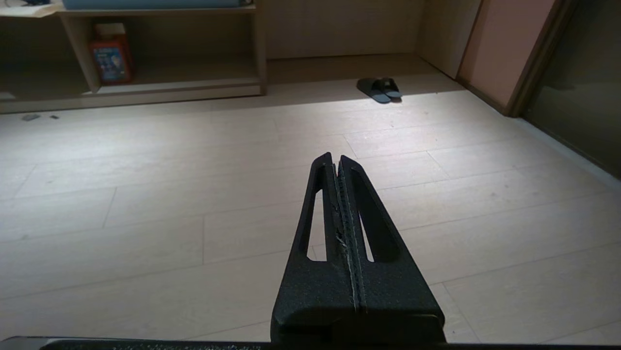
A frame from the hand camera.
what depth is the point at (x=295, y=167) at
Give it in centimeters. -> Along the camera's viewing axis, the point at (x=295, y=167) is 121 centimeters out.
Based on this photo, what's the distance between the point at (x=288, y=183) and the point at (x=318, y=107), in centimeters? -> Taking depth into account, the point at (x=288, y=183) and the point at (x=318, y=107) are 62 centimeters apart.
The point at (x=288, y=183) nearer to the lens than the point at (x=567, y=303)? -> No.
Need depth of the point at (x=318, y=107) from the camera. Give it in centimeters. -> The camera is separated from the point at (x=318, y=107) by 161 centimeters.
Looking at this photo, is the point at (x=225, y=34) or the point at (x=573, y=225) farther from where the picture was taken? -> Measured from the camera, the farther of the point at (x=225, y=34) and the point at (x=573, y=225) is the point at (x=225, y=34).
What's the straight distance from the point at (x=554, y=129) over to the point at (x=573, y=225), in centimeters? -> Measured in 3D, the distance from the point at (x=554, y=129) to the point at (x=573, y=225) is 63 centimeters.
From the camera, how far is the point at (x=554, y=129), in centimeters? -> The range from the camera to the point at (x=554, y=129) is 145 centimeters.
